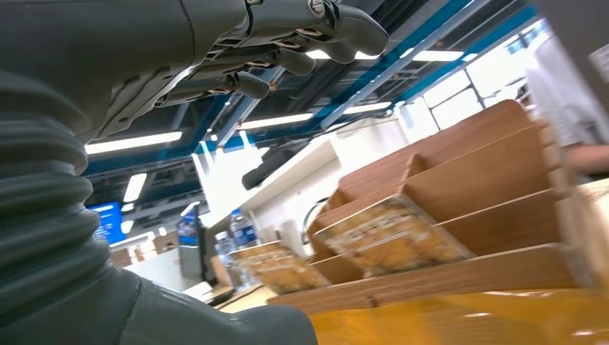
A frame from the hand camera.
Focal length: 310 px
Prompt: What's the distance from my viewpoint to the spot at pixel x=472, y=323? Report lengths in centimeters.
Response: 13.6 cm

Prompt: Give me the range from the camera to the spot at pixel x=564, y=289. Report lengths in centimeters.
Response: 11.6 cm

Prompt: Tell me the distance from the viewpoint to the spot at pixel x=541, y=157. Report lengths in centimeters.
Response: 19.3 cm

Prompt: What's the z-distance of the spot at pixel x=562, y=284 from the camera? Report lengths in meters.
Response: 0.116 m

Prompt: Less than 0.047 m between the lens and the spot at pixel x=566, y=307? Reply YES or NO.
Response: NO

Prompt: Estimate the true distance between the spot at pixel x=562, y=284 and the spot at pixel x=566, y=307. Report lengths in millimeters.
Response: 8 mm

